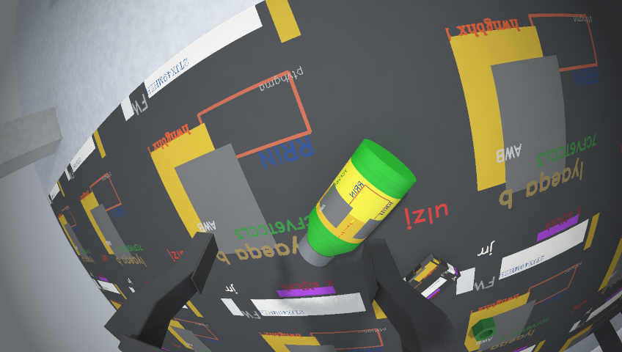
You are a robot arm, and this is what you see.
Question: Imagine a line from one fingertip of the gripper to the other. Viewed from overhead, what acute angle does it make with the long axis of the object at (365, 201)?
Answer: about 60 deg

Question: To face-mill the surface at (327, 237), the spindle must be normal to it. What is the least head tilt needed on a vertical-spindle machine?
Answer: about 14 deg

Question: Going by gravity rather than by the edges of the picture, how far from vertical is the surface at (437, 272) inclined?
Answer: about 90 deg

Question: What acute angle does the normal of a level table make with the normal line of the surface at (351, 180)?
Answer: about 46 deg

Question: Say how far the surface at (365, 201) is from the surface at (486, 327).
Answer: about 27cm

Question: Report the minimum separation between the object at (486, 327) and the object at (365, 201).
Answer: about 23cm

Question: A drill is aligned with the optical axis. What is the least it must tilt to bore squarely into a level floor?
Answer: about 25 deg

